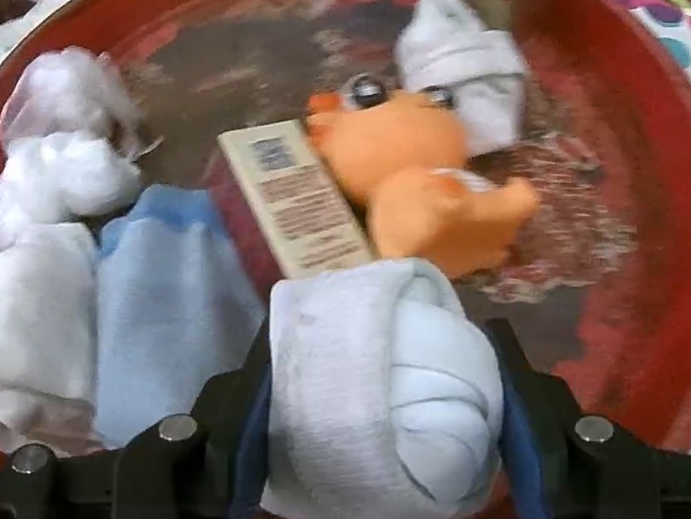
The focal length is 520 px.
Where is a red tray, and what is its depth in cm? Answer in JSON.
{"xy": [619, 291], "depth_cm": 17.1}
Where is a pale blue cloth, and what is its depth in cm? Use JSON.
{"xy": [176, 302], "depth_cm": 13.6}
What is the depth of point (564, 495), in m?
0.06
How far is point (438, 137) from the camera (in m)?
0.16
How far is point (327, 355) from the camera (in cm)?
8.4
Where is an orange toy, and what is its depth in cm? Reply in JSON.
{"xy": [395, 154], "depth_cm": 15.9}
